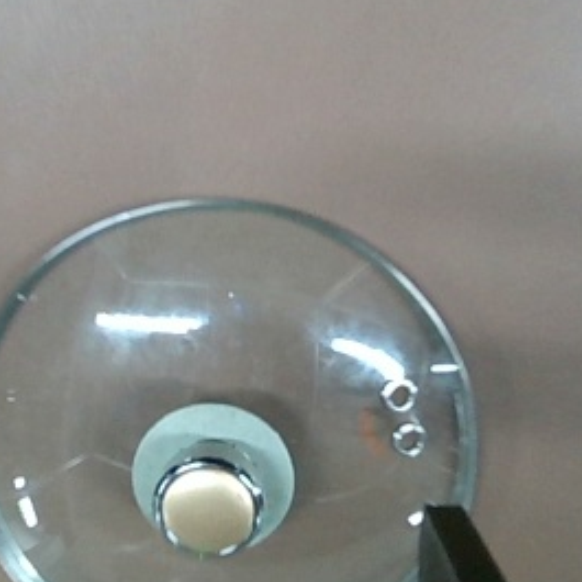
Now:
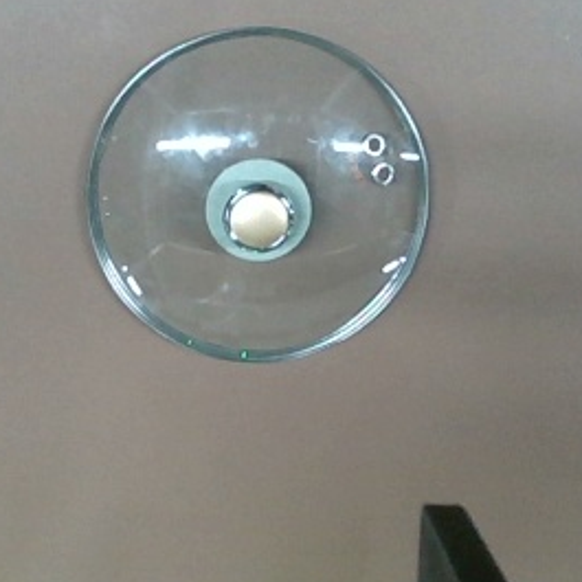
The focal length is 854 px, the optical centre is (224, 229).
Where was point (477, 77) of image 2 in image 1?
[555, 297]
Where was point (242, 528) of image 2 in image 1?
out of view
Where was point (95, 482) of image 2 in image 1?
out of view
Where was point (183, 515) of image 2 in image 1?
out of view
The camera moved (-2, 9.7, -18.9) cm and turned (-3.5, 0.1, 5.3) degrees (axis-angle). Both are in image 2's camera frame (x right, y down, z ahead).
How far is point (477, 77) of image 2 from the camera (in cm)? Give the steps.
Same point in image 1: (555, 297)
Lens distortion: small
Without the rotation = (555, 297) rotated by (3.5, -0.1, -5.3) degrees = (555, 214)
Disparity in y = 214 − 77 = 137 px
Pixels from centre = 214 − 229 = -15 px
Depth = (focal length × move down − pixels from centre × move ahead) / disparity = (854 × 9.7 − (-15) × (-18.9)) / 137 = (8283.8 − 283.5) / 137 = 8000.3 / 137 = 58.4 cm
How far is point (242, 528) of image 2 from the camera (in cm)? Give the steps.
Same point in image 1: out of view, so can't triangulate
Depth ≈ 67.2 cm
